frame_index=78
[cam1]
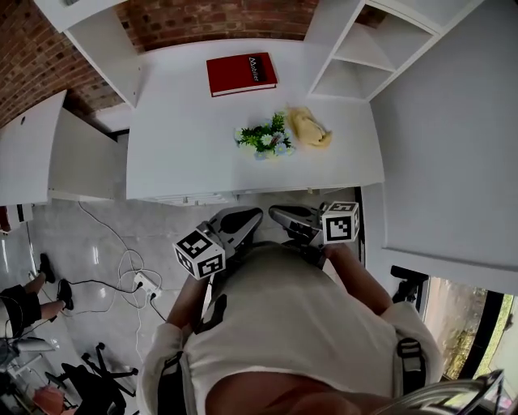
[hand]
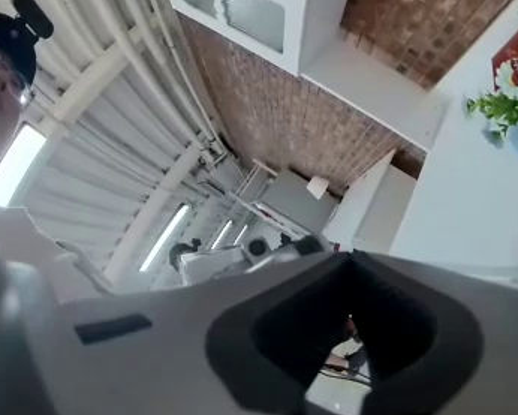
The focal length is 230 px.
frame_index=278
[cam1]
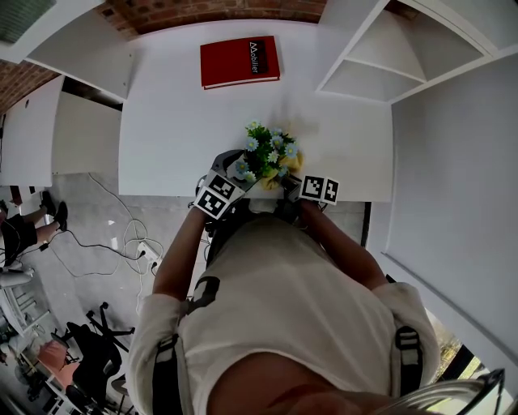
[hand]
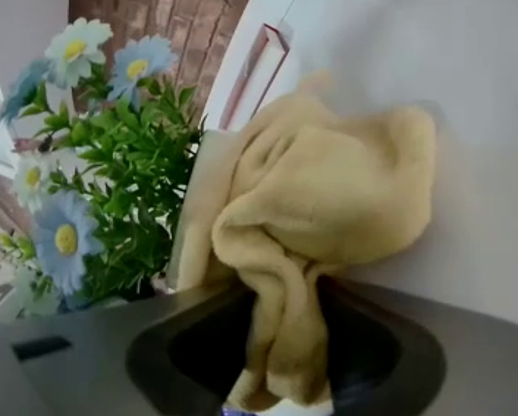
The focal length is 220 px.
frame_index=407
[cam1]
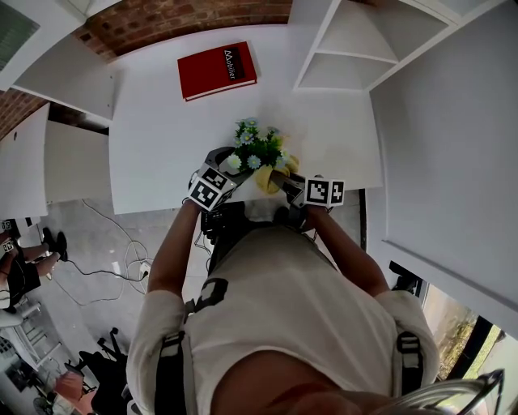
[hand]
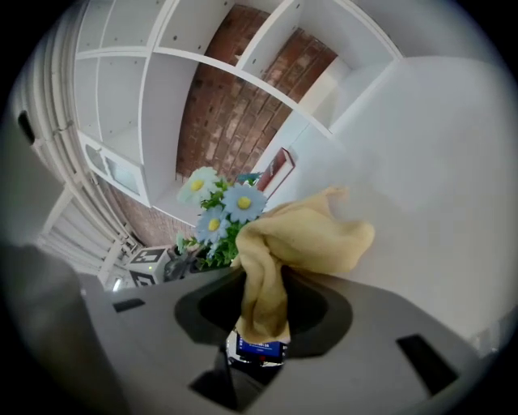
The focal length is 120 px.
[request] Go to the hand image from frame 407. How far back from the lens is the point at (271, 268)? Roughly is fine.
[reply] Roughly 4 inches from the viewpoint.
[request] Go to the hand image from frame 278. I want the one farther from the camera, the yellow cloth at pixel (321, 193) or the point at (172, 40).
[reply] I'd go with the point at (172, 40).
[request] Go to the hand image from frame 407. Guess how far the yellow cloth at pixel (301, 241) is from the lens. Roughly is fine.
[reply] It's roughly 4 inches from the lens.
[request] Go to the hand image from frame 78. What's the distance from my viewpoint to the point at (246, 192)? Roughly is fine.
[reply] 131 inches or so.
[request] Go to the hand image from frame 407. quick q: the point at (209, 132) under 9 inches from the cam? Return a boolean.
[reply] false
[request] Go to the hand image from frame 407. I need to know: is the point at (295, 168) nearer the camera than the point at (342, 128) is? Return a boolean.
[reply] false
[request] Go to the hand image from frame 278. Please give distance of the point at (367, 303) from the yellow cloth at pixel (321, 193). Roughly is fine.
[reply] Roughly 2 inches.
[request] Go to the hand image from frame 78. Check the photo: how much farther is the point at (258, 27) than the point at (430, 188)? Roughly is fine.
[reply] The point at (258, 27) is farther by 3 inches.
